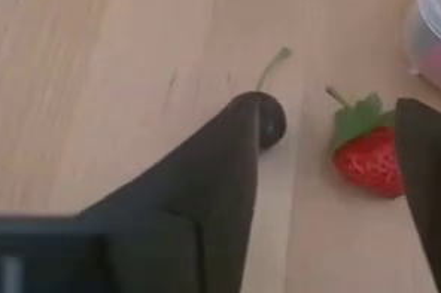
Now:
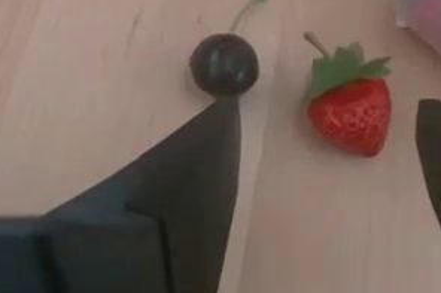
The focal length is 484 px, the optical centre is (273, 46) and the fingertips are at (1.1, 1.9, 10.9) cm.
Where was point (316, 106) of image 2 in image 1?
[340, 154]
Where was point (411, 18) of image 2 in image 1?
[423, 66]
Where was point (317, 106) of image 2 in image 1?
[341, 155]
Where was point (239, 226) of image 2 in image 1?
[276, 270]
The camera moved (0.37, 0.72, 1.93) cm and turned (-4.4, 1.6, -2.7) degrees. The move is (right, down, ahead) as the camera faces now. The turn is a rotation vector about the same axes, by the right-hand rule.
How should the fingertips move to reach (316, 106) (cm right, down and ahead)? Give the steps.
Match in image 1: (340, 154)
Lens distortion: small
Corrected for the turn = (340, 154) rotated by (4.4, -1.6, 2.7) degrees = (321, 118)
Disparity in y = 118 - 106 = 12 px
Pixels from centre = 118 - 46 = 72 px
Depth = (focal length * move down - pixels from centre * move ahead) / disparity = (484 * 0.72 - 72 * 1.93) / 12 = (348.48 - 138.96) / 12 = 209.52 / 12 = 17.5 cm
Right of the camera = (x - centre x) * depth / focal length = (316 - 273) * 17.5 / 484 = 1.6 cm
Down from the camera = (y - centre y) * depth / focal length = (106 - 46) * 17.5 / 484 = 2.2 cm
From the fingertips = (right, down, depth) - fingertips = (1.6, 2.2, 17.5) - (1.1, 1.9, 10.9) = (0.5, 0.3, 6.6) cm
Between the fingers? no
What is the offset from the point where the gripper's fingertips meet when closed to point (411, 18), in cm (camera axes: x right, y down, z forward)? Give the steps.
Match in image 1: (423, 66)
Lens distortion: small
Corrected for the turn = (423, 66) rotated by (4.4, -1.6, 2.7) degrees = (408, 35)
Disparity in y = 35 - 18 = 17 px
Pixels from centre = 35 - 46 = -11 px
Depth = (focal length * move down - pixels from centre * move ahead) / disparity = (484 * 0.72 - (-11) * 1.93) / 17 = (348.48 - (-21.23)) / 17 = 369.71 / 17 = 21.7 cm
Right of the camera = (x - centre x) * depth / focal length = (411 - 273) * 21.7 / 484 = 6.2 cm
Down from the camera = (y - centre y) * depth / focal length = (18 - 46) * 21.7 / 484 = -1.3 cm
From the fingertips = (right, down, depth) - fingertips = (6.2, -1.3, 21.7) - (1.1, 1.9, 10.9) = (5.1, -3.2, 10.8) cm
Between the fingers? no
